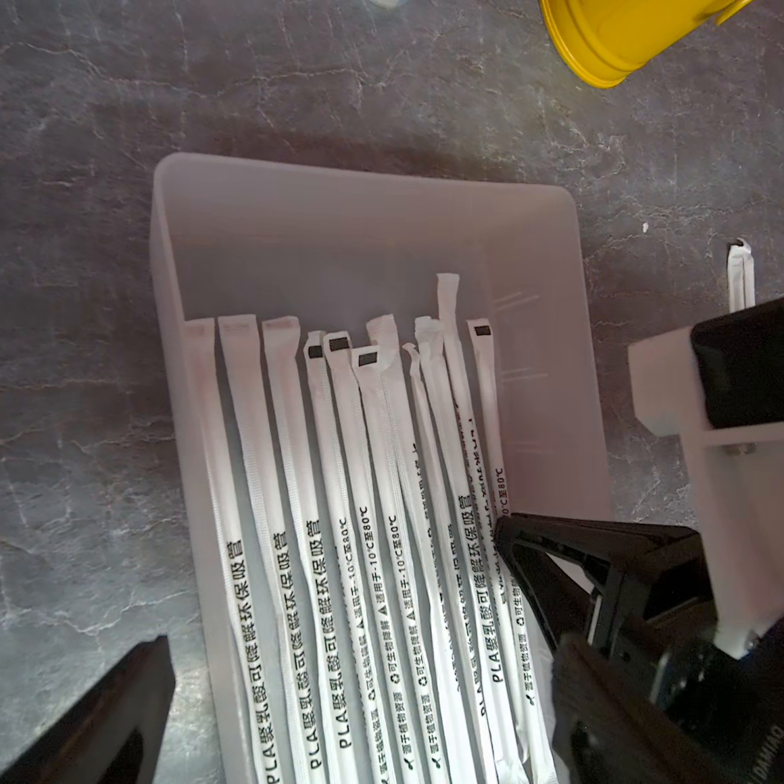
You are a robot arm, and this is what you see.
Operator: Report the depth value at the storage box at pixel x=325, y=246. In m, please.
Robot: Around 0.208 metres
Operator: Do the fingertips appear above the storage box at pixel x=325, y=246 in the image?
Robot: No
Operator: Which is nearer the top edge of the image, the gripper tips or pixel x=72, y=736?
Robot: The gripper tips
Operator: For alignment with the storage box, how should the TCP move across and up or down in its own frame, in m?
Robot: 0.015 metres left; 0.054 metres up
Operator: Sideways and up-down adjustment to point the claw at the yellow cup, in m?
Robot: 0.150 metres right; 0.149 metres up
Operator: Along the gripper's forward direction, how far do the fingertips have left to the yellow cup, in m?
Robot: Around 0.271 metres
